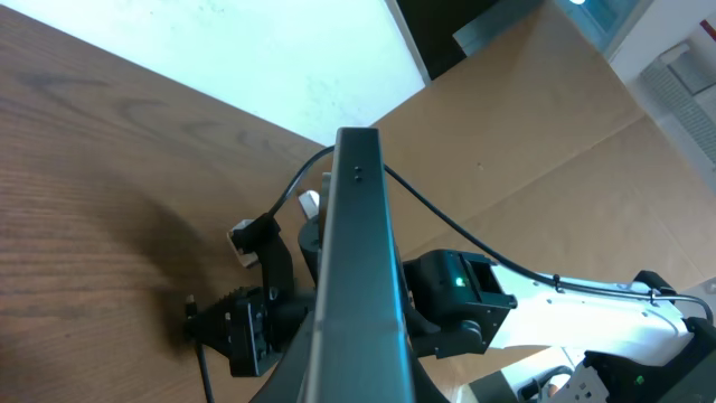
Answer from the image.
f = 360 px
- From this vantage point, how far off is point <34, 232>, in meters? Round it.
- about 0.29 m
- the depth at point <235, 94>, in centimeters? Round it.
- about 71 cm
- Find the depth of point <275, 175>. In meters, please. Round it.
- about 0.74 m
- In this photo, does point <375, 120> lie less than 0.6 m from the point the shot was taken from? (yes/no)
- no
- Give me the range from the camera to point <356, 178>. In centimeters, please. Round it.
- about 11 cm
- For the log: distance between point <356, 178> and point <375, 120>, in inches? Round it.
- about 42 in
